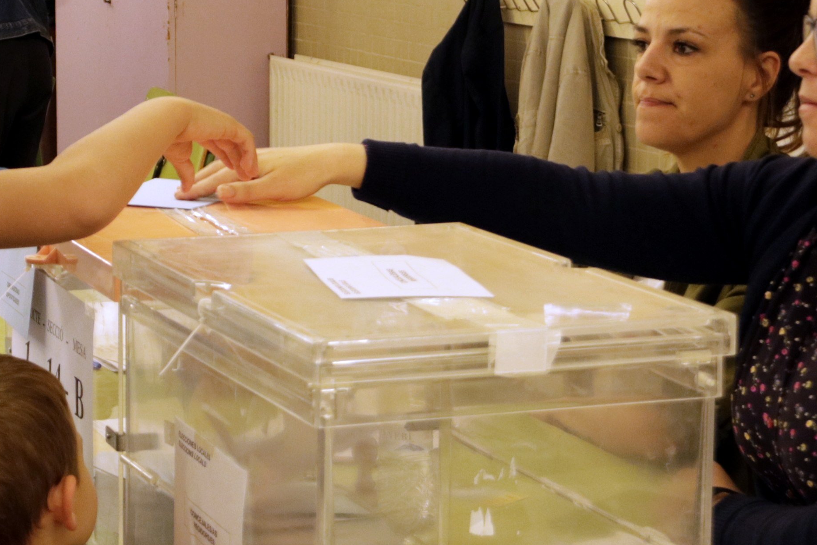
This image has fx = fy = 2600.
<question>Camera-to-paper with numbers at [393, 276] range?</question>
<answer>approximately 6.7 feet</answer>
<question>Work out how far the transparent ballot box at [421, 509] is from the paper with numbers at [393, 276].</question>
<answer>approximately 0.6 feet</answer>
<question>What's the depth of the transparent ballot box at [421, 509] in this frame?</question>
<answer>approximately 6.6 feet</answer>
